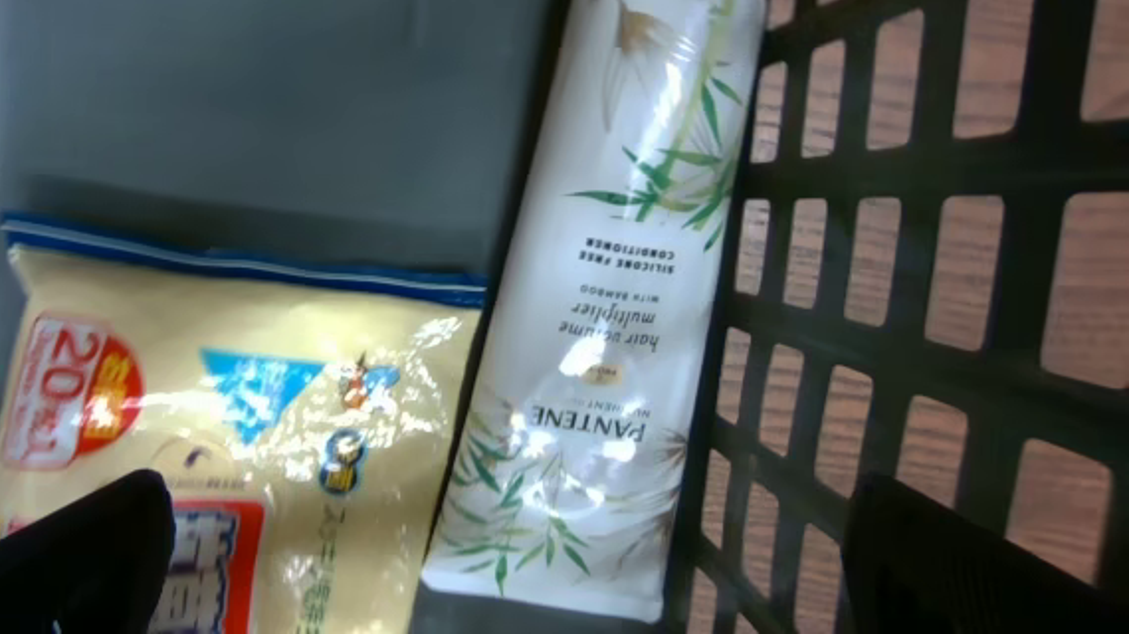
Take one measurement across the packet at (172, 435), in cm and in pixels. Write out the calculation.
Real span ~ 12.2 cm
Endpoints: (2, 411), (442, 473)
Apparent span = sqrt((442 - 2)**2 + (473 - 411)**2) = 444 px
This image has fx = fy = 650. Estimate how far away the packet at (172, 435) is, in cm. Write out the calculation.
Depth = focal length * real span / apparent span = 650 * 12.2 / 444 = 17.9 cm
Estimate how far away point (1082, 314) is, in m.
0.09
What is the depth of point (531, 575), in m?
0.20
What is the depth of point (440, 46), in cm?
19.6
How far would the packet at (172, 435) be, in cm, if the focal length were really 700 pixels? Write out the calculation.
Depth = focal length * real span / apparent span = 700 * 12.2 / 444 = 19.2 cm
